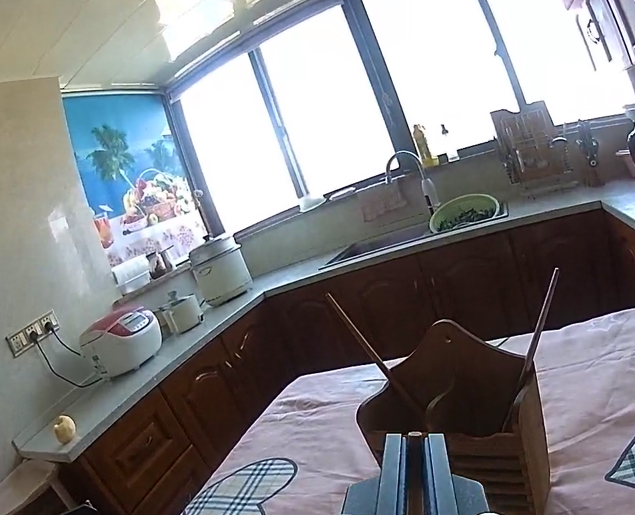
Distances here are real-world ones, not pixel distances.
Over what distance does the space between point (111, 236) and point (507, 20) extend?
2.117 m

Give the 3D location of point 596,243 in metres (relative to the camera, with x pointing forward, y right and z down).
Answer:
(1.116, 0.891, -0.083)

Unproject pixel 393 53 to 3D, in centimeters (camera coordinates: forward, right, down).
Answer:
(184.9, 31.4, -103.2)

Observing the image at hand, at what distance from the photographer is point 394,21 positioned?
1.806 meters

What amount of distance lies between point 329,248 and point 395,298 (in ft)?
2.215

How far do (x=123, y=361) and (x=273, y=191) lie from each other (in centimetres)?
132.5

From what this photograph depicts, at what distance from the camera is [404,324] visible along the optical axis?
1481mm

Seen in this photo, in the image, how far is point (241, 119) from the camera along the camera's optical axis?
2.264 m

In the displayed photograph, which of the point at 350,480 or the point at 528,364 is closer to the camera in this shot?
the point at 528,364

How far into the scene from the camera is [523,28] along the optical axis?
1.567 meters

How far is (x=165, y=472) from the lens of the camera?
1024 mm

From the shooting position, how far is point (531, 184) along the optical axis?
4.886ft

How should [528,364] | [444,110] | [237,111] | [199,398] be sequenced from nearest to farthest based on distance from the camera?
[528,364] < [199,398] < [444,110] < [237,111]

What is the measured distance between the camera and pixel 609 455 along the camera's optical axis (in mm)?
270

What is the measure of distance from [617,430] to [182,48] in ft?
8.245

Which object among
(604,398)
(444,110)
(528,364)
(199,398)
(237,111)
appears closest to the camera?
(528,364)

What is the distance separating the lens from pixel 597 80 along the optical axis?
4.817 ft

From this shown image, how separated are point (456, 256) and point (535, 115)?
0.757 m

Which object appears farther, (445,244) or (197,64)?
(197,64)

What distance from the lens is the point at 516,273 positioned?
1264 mm

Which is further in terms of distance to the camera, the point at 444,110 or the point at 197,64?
the point at 197,64

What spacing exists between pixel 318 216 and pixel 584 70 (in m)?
1.503

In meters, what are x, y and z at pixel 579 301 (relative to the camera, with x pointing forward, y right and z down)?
(1.180, 0.877, 0.121)
